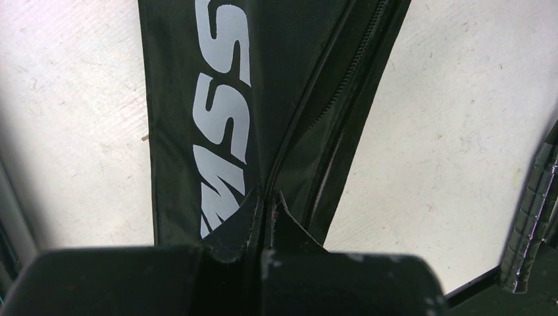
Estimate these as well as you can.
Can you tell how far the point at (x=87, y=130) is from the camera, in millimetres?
About 242 mm.
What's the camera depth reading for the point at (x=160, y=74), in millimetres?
About 232 mm.
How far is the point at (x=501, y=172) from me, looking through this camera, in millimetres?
About 299 mm.
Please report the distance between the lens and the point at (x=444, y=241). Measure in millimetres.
About 319 mm.
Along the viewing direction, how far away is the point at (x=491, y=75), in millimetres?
About 264 mm.
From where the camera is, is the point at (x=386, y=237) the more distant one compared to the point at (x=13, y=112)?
Yes.
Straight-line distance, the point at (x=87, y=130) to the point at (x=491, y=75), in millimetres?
About 369 mm.
